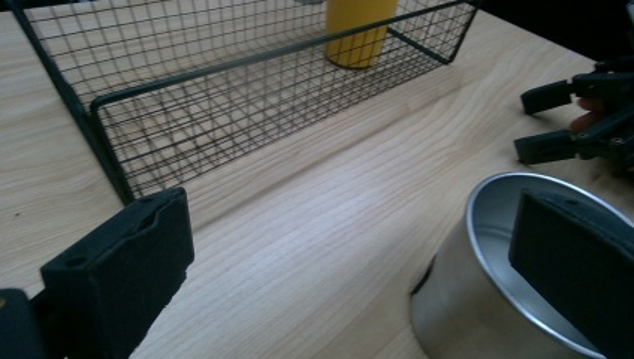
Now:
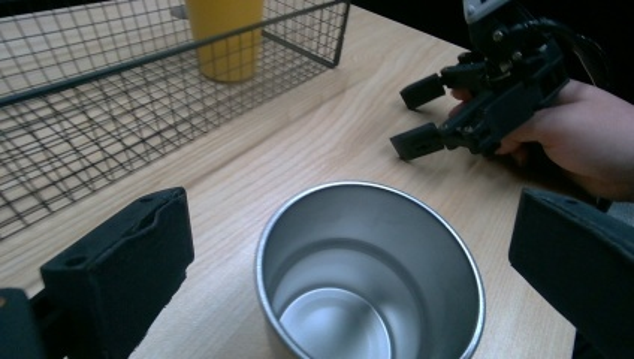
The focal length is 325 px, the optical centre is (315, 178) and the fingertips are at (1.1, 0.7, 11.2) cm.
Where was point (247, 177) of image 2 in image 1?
[375, 159]
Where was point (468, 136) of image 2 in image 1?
[614, 148]
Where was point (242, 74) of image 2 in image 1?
[364, 64]
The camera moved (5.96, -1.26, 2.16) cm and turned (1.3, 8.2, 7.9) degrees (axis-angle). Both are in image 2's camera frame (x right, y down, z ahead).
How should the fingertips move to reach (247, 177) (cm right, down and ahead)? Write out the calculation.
Match in image 1: (375, 159)
Lens distortion: small
With the camera's turn undone = (375, 159) rotated by (-1.3, -8.2, -7.9) degrees = (325, 162)
Parallax in x = 325 − 247 = 78 px
Pixels from centre = 325 − 315 = 10 px
Depth = (focal length × move right − pixels from centre × move ahead) / parallax = (325 × 5.96 − 10 × 2.16) / 78 = (1937 − 21.6) / 78 = 1915.4 / 78 = 24.6 cm
Right of the camera = (x − centre x) × depth / focal length = (247 − 315) × 24.6 / 325 = -5.1 cm
Down from the camera = (y − centre y) × depth / focal length = (177 − 178) × 24.6 / 325 = -0.1 cm
Offset = (right, down, depth) − fingertips = (-5.1, -0.1, 24.6) − (1.1, 0.7, 11.2) = (-6.2, -0.8, 13.4) cm
Would closing now pinch that exact spot? no
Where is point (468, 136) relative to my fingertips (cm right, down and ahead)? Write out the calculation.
Match in image 1: (614, 148)
Lens distortion: small
With the camera's turn undone = (614, 148) rotated by (-1.3, -8.2, -7.9) degrees = (532, 125)
Parallax in x = 532 − 468 = 64 px
Pixels from centre = 532 − 315 = 217 px
Depth = (focal length × move right − pixels from centre × move ahead) / parallax = (325 × 5.96 − 217 × 2.16) / 64 = (1937 − 468.72) / 64 = 1468.28 / 64 = 22.9 cm
Right of the camera = (x − centre x) × depth / focal length = (468 − 315) × 22.9 / 325 = 10.8 cm
Down from the camera = (y − centre y) × depth / focal length = (136 − 178) × 22.9 / 325 = -3.0 cm
Offset = (right, down, depth) − fingertips = (10.8, -3.0, 22.9) − (1.1, 0.7, 11.2) = (9.7, -3.7, 11.7) cm
Would closing now pinch that exact spot? no
